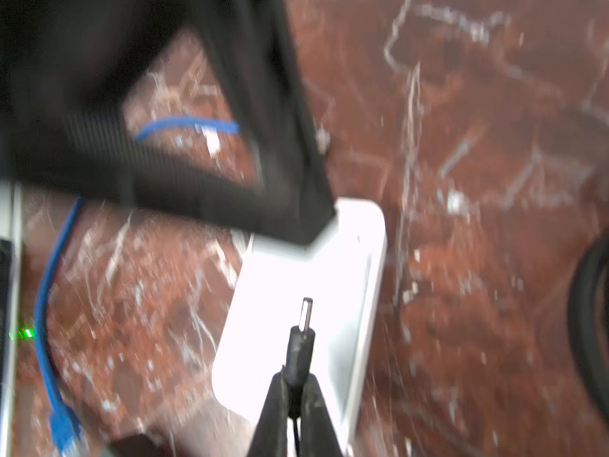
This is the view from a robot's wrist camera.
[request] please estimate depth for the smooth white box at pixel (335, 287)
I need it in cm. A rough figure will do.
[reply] It's about 13 centimeters away.
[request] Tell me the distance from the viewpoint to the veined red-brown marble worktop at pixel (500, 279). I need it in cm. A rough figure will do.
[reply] 13 centimeters, roughly.
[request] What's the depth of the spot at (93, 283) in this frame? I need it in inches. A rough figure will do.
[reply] I'd say 9 inches.
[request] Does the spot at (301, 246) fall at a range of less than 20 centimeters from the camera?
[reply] Yes
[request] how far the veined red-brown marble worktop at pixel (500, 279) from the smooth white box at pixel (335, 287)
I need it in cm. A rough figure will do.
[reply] Approximately 7 centimeters.
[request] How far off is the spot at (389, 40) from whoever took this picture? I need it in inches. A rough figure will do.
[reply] 8 inches.
